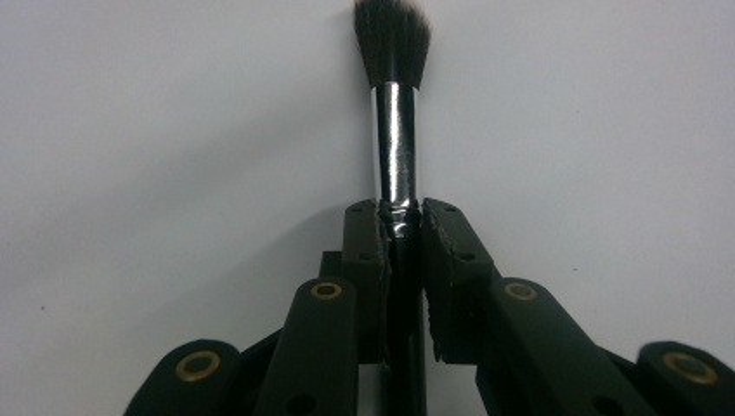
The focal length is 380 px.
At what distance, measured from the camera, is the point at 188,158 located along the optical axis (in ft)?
0.404

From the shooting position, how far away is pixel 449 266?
0.240 ft

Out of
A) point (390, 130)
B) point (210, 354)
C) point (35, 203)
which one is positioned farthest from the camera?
point (35, 203)

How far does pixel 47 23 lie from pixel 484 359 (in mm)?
179

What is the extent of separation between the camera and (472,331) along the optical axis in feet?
0.245

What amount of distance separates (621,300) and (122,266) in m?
0.153

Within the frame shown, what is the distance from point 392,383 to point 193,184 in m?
0.086

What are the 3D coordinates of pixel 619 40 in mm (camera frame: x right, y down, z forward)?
(88, -59, 130)

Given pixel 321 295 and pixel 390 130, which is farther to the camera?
pixel 390 130

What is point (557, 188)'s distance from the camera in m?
0.120

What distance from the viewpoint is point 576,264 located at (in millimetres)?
115

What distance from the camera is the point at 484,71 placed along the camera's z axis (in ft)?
0.422

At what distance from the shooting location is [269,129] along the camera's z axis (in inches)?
4.92

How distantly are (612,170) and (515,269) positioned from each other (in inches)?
1.82

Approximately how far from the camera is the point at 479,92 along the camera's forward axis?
0.127 metres

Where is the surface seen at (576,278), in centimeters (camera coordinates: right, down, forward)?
(6.4, 2.1, 11.4)

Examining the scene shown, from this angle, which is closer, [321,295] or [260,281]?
[321,295]

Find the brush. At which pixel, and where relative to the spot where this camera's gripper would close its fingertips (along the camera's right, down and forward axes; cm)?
(394,130), offset (-0.3, -2.7, -1.7)
